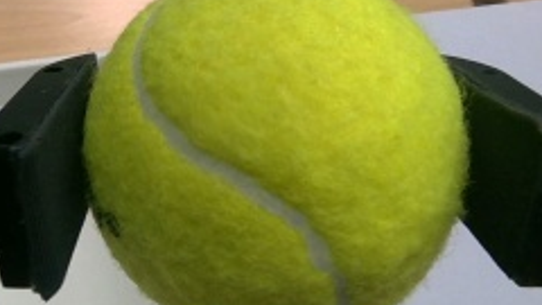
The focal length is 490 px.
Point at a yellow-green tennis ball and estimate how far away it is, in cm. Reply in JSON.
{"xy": [276, 147], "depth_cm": 5.5}
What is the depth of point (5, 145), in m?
0.069
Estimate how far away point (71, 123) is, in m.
0.086
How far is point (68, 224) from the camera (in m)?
0.084
